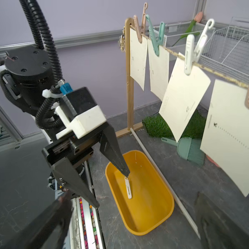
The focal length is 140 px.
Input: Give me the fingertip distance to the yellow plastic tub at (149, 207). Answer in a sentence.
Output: The Euclidean distance from the gripper fingertips to the yellow plastic tub at (149, 207) is 17.2 in.
